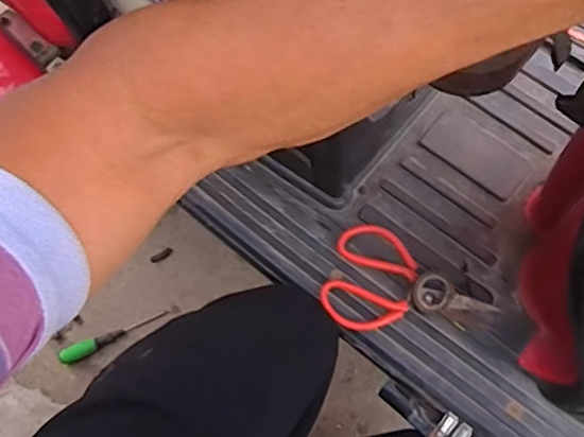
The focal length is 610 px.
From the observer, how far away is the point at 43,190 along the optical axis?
22.5 centimetres

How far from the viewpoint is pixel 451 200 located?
75.1 centimetres

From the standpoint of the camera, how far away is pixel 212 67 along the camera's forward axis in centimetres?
24.3

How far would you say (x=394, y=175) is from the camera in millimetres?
766

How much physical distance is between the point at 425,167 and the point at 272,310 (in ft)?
0.93

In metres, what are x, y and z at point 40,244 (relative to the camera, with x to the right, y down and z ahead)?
(-0.091, 0.009, 0.220)

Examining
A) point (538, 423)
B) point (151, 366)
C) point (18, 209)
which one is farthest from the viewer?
point (538, 423)

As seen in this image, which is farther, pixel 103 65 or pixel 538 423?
pixel 538 423

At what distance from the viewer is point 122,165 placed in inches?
9.65

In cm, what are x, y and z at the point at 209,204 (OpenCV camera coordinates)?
(-10.4, -1.8, 76.7)

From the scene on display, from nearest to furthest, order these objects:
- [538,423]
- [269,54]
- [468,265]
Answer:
1. [269,54]
2. [538,423]
3. [468,265]

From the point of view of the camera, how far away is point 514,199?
29.25 inches

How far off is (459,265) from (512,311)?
0.08 meters

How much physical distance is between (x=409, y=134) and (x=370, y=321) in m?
0.25

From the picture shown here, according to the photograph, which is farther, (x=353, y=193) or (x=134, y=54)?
(x=353, y=193)

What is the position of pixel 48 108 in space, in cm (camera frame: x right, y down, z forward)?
(-9.6, -4.3, 23.9)

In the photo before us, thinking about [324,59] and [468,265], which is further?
[468,265]

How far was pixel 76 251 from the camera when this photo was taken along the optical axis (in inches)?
9.10

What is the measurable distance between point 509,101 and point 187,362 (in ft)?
1.73

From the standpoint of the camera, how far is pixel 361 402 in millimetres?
889

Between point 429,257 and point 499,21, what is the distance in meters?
0.50

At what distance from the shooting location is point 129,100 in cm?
24.2
